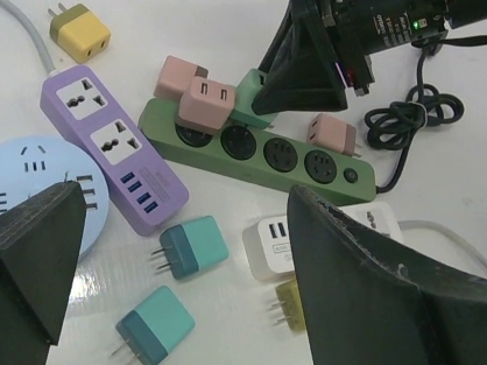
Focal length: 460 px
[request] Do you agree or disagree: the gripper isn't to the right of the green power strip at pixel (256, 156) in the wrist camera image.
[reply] Agree
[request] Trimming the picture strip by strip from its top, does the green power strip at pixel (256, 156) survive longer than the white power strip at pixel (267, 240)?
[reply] No
